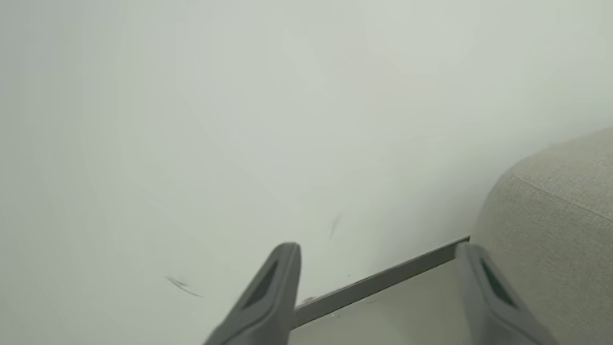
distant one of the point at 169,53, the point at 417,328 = The point at 417,328
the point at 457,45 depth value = 658 millimetres
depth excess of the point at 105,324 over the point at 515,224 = 145 millimetres
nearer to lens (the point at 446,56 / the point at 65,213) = The point at 65,213
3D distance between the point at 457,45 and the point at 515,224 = 343 millimetres
